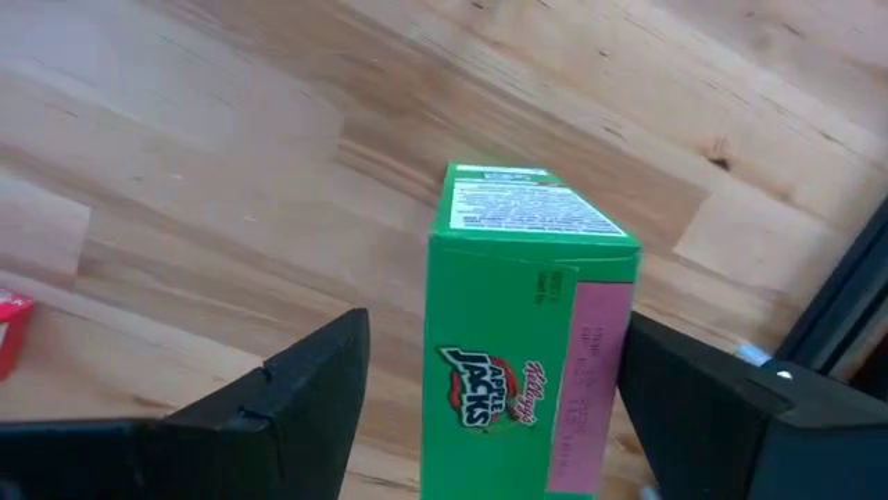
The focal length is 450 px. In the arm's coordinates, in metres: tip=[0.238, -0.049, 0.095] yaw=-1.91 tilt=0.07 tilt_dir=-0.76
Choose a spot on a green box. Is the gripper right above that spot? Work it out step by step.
Green box: at (534, 261)
Going straight down, the gripper lands at: (495, 327)
Offset right in the image: about 0.006 m
Offset up in the image: about 0.023 m
Image right, in the arm's axes = (cos(yaw), sin(yaw)) = (cos(-1.91), sin(-1.91)) = (-0.333, -0.943)
Image up, in the arm's axes = (-sin(yaw), cos(yaw)) = (0.943, -0.333)
Move = offset right * image right + offset up * image up = 0.006 * (-0.333, -0.943) + 0.023 * (0.943, -0.333) = (0.020, -0.013) m
Target = tip + move = (0.238, -0.049) + (0.020, -0.013) = (0.258, -0.062) m
Length of the move = sqrt(0.020^2 + (-0.013)^2) = 0.024 m
Lined up (within 0.02 m)? 0.024 >= 0.02, so no
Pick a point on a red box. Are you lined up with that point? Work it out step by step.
Red box: at (17, 306)
Going straight down, the gripper lands at: (495, 327)
Offset right in the image: about -0.203 m
Offset up in the image: about -0.032 m (measured in the arm's xy plane; from this camera angle, the point appears above the landing spot)
Image right, in the arm's axes = (cos(yaw), sin(yaw)) = (cos(-1.91), sin(-1.91)) = (-0.333, -0.943)
Image up, in the arm's axes = (-sin(yaw), cos(yaw)) = (0.943, -0.333)
Move = offset right * image right + offset up * image up = -0.203 * (-0.333, -0.943) + (-0.032) * (0.943, -0.333) = (0.037, 0.202) m
Target = tip + move = (0.238, -0.049) + (0.037, 0.202) = (0.275, 0.153) m
Length of the move = sqrt(0.037^2 + 0.202^2) = 0.205 m
Lined up (within 0.02 m)? 0.205 >= 0.02, so no
